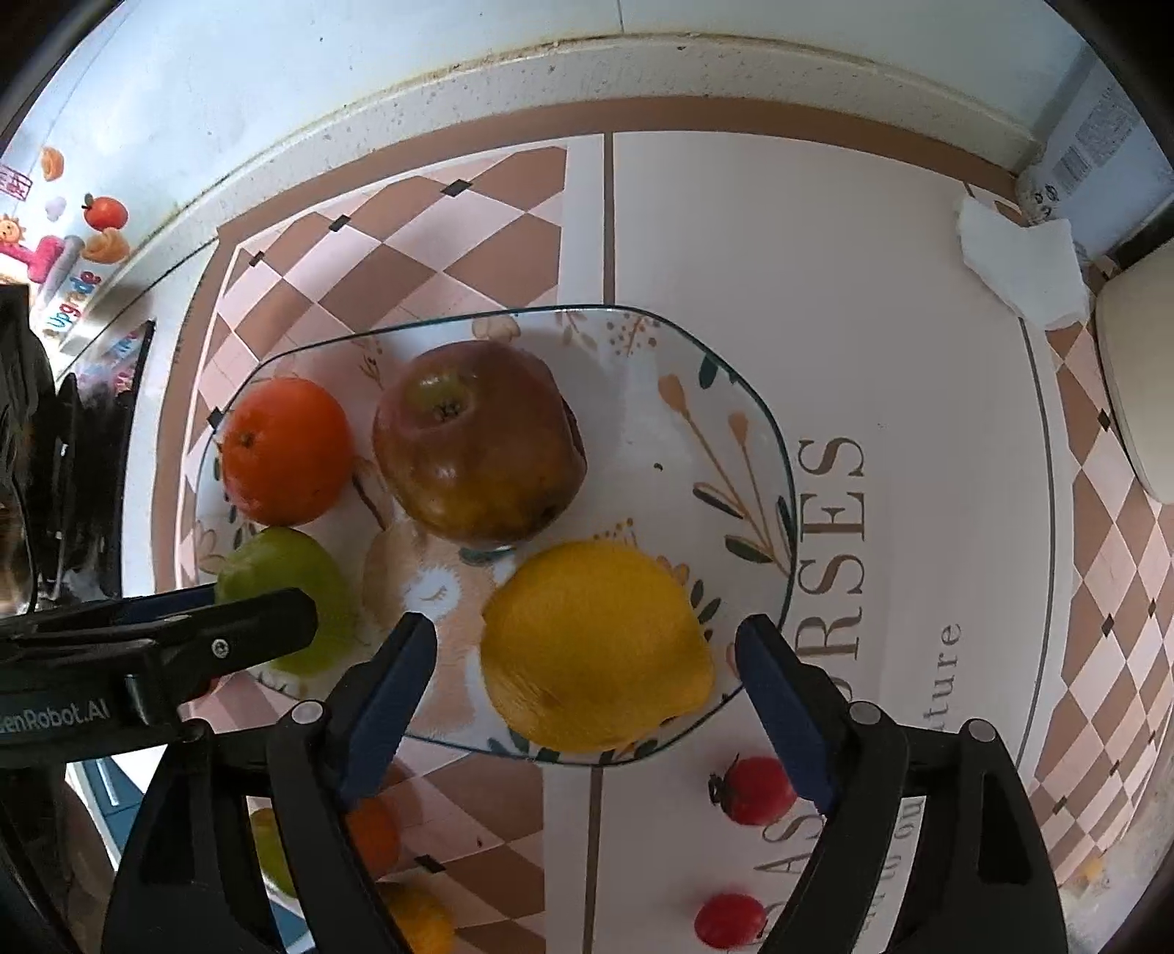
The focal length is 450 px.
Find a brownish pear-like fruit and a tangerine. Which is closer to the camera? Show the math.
Brownish pear-like fruit: at (475, 435), depth ≈ 11.3 cm
Tangerine: at (287, 448), depth ≈ 14.0 cm
Comparison: 11.3 < 14.0
Answer: brownish pear-like fruit
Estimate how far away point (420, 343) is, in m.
0.163
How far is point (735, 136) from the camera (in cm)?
17.5
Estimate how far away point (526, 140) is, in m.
0.195
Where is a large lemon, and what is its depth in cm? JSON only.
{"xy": [593, 647], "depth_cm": 10.1}
